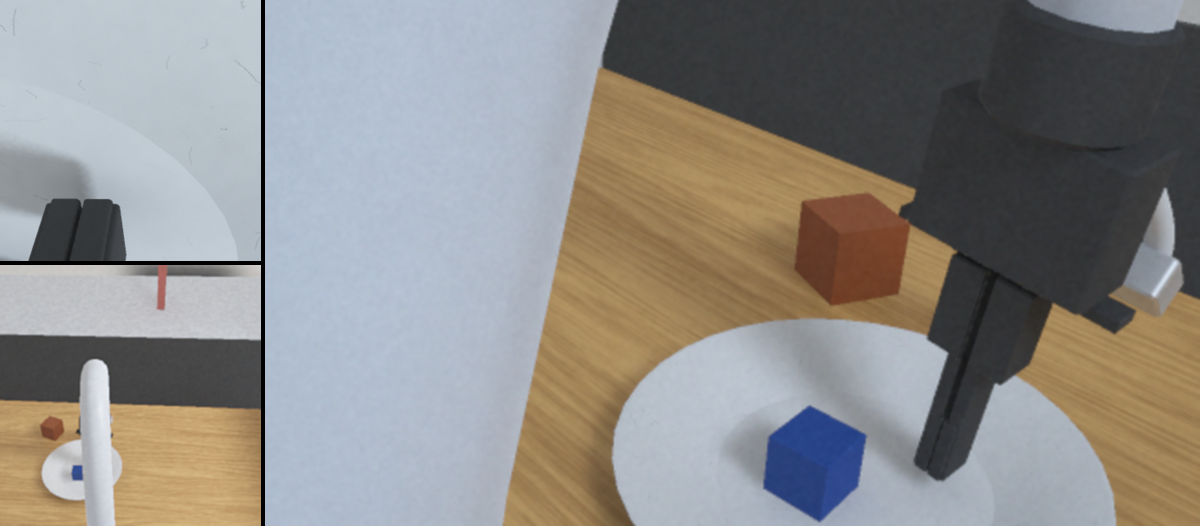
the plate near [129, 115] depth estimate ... 107 mm
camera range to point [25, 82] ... 109 mm
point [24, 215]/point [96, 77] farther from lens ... point [24, 215]
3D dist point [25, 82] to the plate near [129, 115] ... 24 mm
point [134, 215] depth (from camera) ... 131 mm
